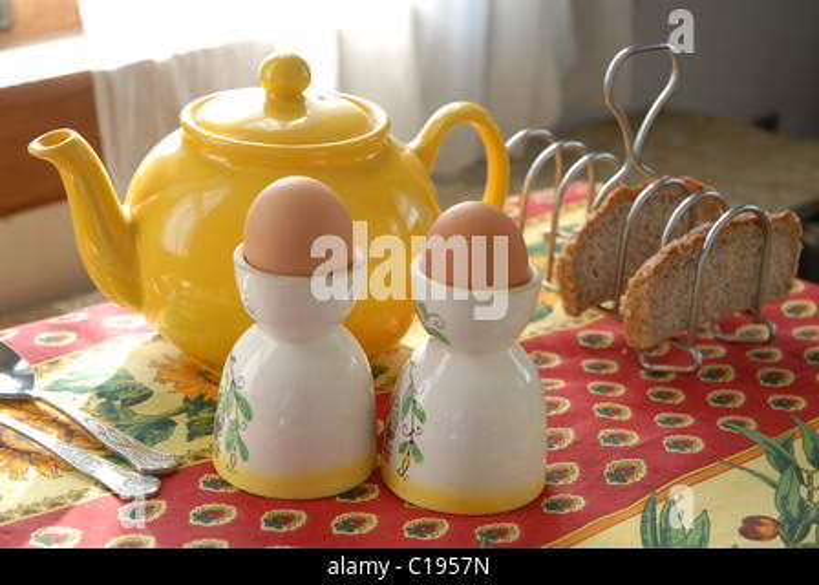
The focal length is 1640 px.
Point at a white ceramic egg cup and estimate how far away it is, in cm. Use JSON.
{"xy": [467, 404], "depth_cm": 67.4}
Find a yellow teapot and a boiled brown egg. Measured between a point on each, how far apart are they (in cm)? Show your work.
Yellow teapot: at (223, 187), depth ≈ 74.6 cm
Boiled brown egg: at (297, 229), depth ≈ 65.8 cm
Difference across the image ≈ 4.5 cm
Depth difference = 74.6 - 65.8 = 8.8 cm
Total distance = √(difference across the image² + depth difference²) = √(4.5² + 8.8²) = 9.9 cm
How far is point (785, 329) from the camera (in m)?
0.875
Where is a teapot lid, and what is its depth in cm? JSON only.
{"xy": [282, 110], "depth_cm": 75.7}
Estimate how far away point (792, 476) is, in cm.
72.4
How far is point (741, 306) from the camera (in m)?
0.853
